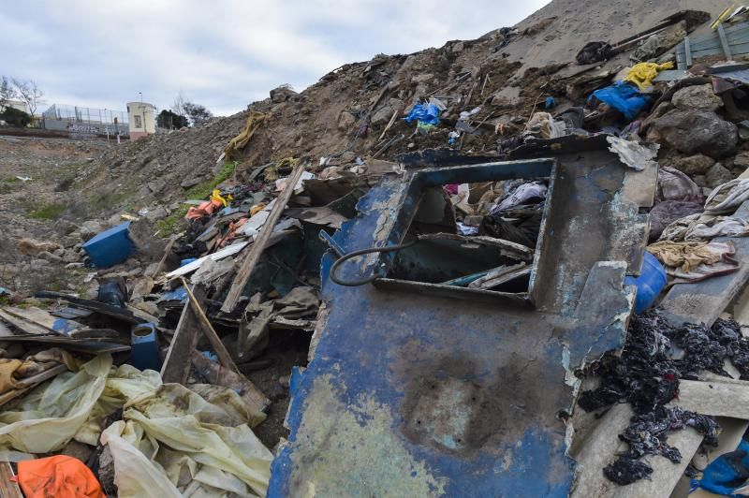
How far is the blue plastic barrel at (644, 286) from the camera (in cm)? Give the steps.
Edges: (664, 267), (633, 311)
True size: about 27.3 cm
Size in the image = sqrt((664 - 633)^2 + (311 - 267)^2) = 54 px
Focal length: about 470 px
Distance from the camera = focal length * true size / size in the image = 470 * 27.3 / 54 = 237.6 cm
